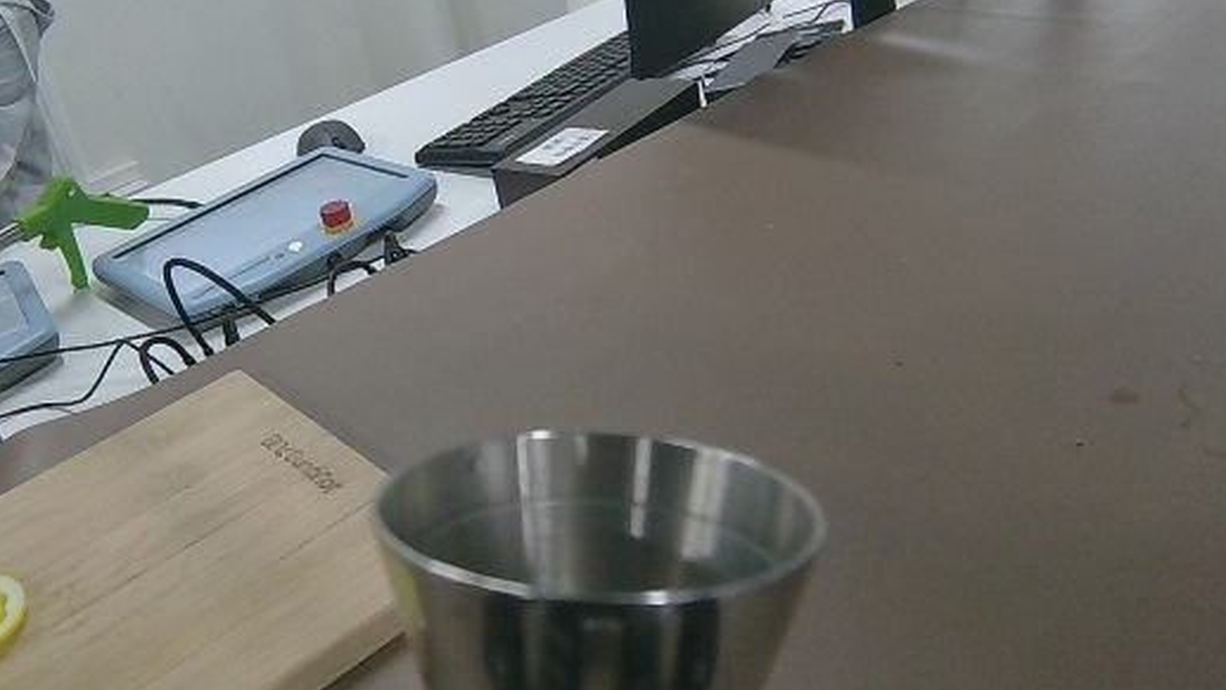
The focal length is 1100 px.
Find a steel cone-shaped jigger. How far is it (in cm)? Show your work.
Position in the image: (544, 648)
Endpoints: (411, 647), (776, 647)
Apparent span = 776 - 411 = 365 px
Actual span ≈ 3.5 cm
Distance from the camera = focal length × actual span / apparent span = 1100 × 3.5 / 365 = 10.5 cm
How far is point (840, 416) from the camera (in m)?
0.512
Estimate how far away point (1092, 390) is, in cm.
48.9
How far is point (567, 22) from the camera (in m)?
1.633
